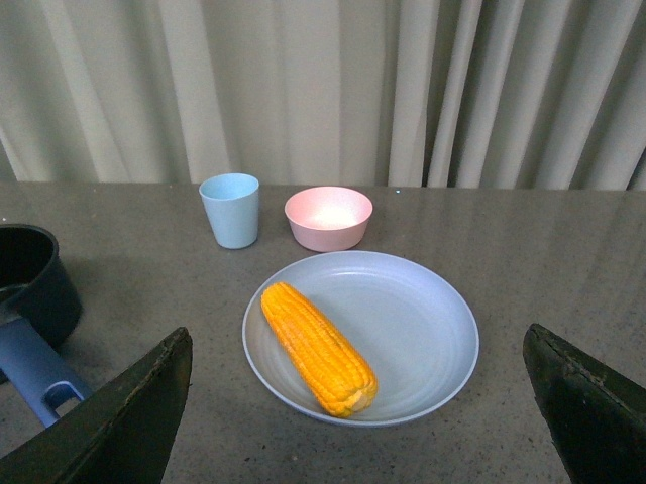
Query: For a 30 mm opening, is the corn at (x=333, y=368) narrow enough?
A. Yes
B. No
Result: B
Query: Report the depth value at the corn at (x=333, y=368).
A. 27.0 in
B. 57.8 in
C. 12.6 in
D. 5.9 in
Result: C
